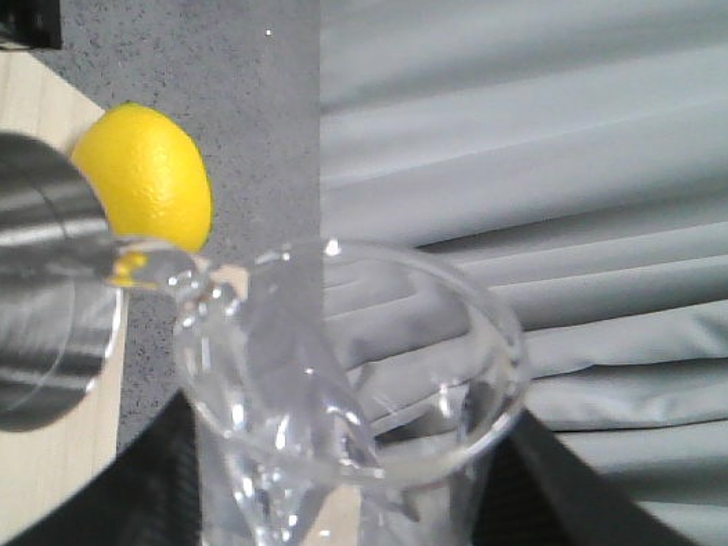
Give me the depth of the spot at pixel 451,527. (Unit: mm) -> 102 mm.
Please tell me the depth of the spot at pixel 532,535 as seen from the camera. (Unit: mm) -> 86 mm.
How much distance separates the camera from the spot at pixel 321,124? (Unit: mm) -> 779 mm.
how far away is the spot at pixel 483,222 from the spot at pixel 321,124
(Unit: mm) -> 231 mm.
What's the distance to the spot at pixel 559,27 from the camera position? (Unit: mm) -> 723 mm.
